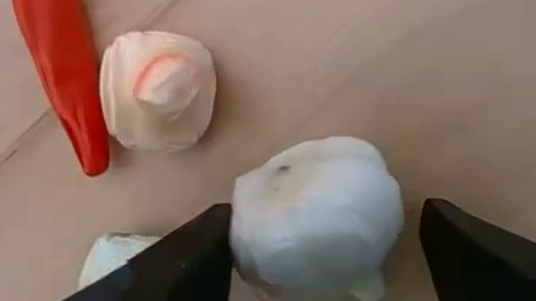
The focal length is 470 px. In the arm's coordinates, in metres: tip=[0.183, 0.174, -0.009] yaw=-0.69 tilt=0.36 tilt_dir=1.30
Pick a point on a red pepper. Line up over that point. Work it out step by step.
Red pepper: pixel (58, 52)
Where the gripper would land: (329, 233)
Error right in the image ≈ -0.065 m
Error up in the image ≈ 0.042 m
Image right, in the arm's axes = (cos(yaw), sin(yaw)) = (cos(-0.69), sin(-0.69)) = (0.771, -0.637)
Image up, in the arm's axes = (-sin(yaw), cos(yaw)) = (0.637, 0.771)
Move = error right × image right + error up × image up = -0.065 × (0.771, -0.637) + 0.042 × (0.637, 0.771) = (-0.023, 0.074) m
New position = tip + move = (0.183, 0.174) + (-0.023, 0.074) = (0.160, 0.248) m
Length of the move = √((-0.023)² + 0.074²) = 0.077 m
Lined up before moving (within 0.02 m)? 0.077 ≥ 0.02, so no
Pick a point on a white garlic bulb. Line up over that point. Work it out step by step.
White garlic bulb: pixel (317, 218)
Where the gripper would land: (329, 233)
Error right in the image ≈ -0.002 m
Error up in the image ≈ 0.007 m
Image right, in the arm's axes = (cos(yaw), sin(yaw)) = (cos(-0.69), sin(-0.69)) = (0.771, -0.637)
Image up, in the arm's axes = (-sin(yaw), cos(yaw)) = (0.637, 0.771)
Move = error right × image right + error up × image up = -0.002 × (0.771, -0.637) + 0.007 × (0.637, 0.771) = (0.003, 0.007) m
New position = tip + move = (0.183, 0.174) + (0.003, 0.007) = (0.186, 0.181) m
Length of the move = √(0.003² + 0.007²) = 0.008 m
Lined up before moving (within 0.02 m)? 0.008 < 0.02, so yes
